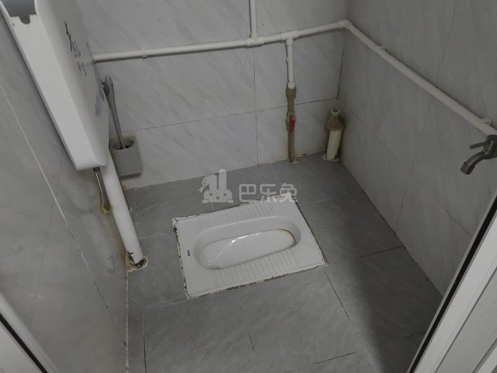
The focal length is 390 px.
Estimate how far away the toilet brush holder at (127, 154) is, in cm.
151.4
